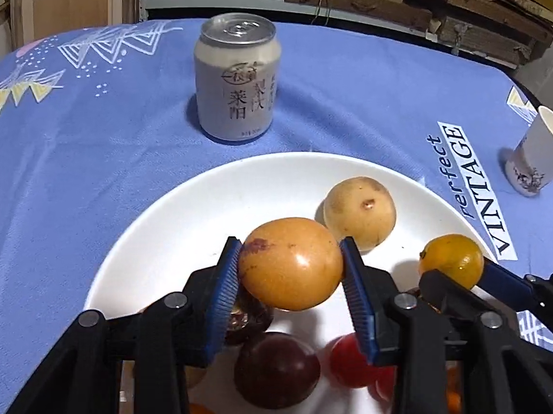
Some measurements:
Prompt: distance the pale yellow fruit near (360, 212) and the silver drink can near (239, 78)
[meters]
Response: Around 0.117 m, point to point.

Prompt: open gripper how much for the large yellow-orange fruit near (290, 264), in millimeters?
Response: Somewhere near 39 mm.

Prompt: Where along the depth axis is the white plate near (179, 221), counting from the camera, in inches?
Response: Roughly 6.3 in.

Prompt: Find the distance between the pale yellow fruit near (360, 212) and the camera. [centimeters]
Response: Approximately 16.5 cm.

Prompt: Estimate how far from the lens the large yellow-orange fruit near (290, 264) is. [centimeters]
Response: I'd estimate 10.0 cm.

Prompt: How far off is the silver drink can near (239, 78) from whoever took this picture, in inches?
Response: Depth: 7.5 in.

